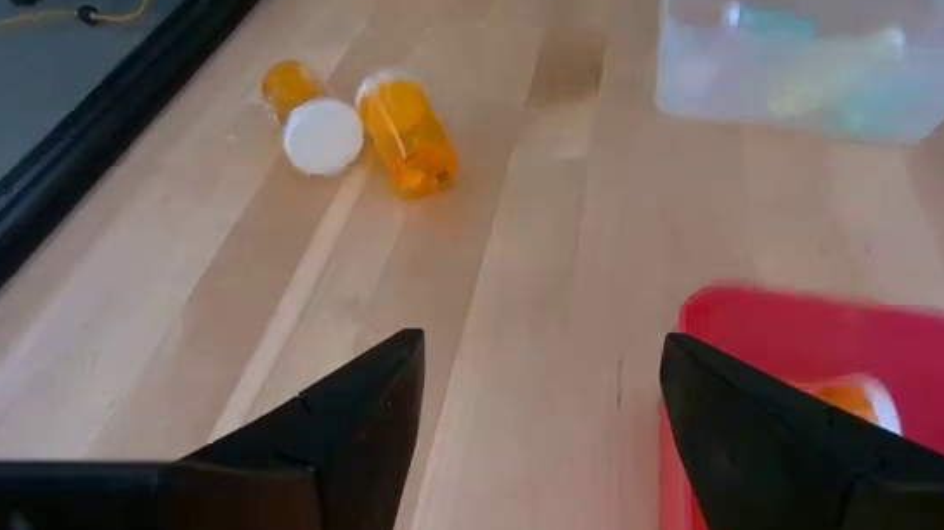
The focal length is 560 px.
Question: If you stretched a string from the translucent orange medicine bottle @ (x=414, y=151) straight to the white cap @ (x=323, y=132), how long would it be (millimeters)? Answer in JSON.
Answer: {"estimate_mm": 55}

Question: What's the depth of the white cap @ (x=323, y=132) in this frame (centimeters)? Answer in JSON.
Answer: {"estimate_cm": 31.7}

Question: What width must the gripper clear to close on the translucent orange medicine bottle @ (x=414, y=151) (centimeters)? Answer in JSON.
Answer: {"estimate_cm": 4.0}

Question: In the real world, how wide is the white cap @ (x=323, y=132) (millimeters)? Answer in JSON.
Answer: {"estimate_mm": 45}

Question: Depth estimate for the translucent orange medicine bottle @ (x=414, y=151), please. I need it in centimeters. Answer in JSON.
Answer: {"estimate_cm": 30.9}

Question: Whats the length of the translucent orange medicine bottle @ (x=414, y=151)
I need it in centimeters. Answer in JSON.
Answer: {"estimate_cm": 7.6}

